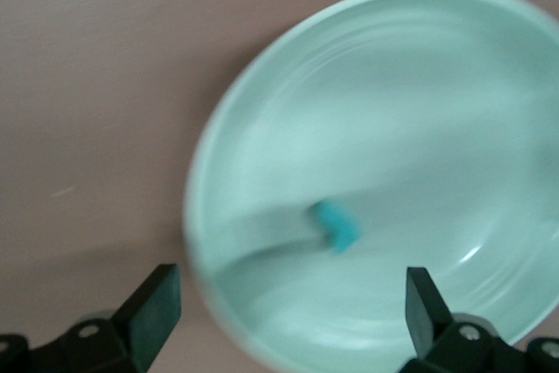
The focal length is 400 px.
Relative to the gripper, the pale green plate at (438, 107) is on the right.
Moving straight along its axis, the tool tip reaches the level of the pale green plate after 1.3in.
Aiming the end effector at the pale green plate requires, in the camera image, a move up.
